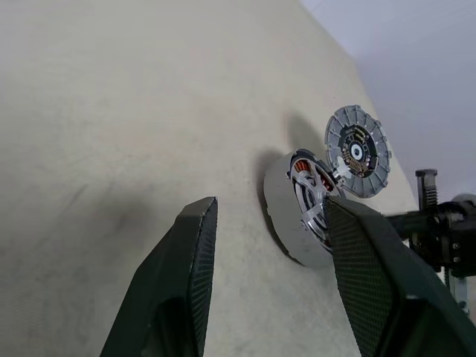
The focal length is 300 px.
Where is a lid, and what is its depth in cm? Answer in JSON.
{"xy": [359, 155], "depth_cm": 26.8}
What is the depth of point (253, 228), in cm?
18.6
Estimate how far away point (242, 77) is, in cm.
25.7
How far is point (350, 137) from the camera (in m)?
0.263
